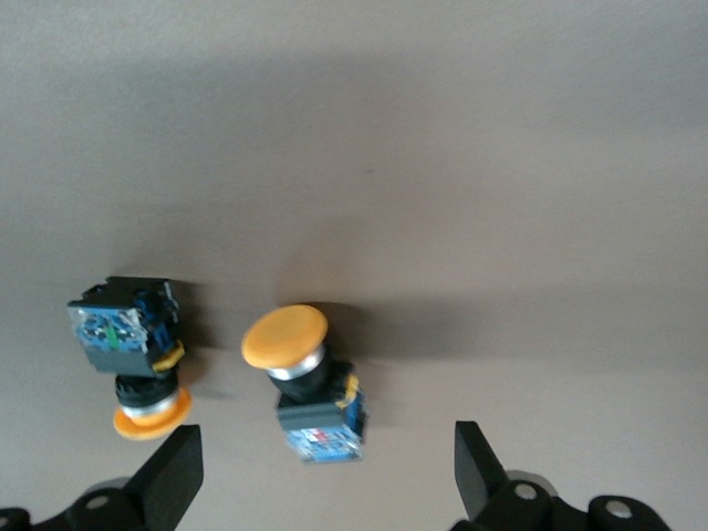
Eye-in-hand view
Which side of the fingers is the yellow button at column 289, row 332 on, and how far over? Left 2.0 centimetres.
how far in front of the tool tip is the yellow button at column 289, row 332, along the approach 2.7 centimetres.
The yellow button at column 289, row 332 - up or down from the gripper's centerline in the wrist image? Up.
